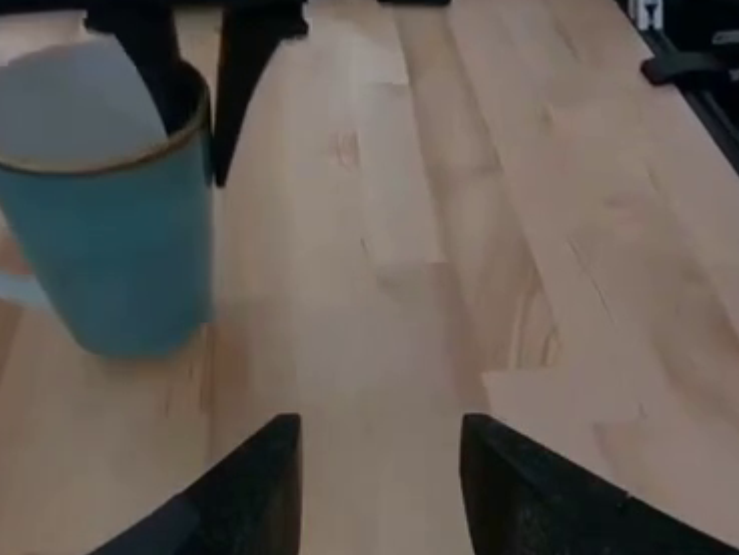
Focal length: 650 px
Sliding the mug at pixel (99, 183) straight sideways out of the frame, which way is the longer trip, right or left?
Right

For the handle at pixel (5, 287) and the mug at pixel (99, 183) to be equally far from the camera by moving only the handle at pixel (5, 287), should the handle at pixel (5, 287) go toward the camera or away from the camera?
Toward the camera

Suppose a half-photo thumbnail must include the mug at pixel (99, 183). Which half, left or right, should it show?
Left

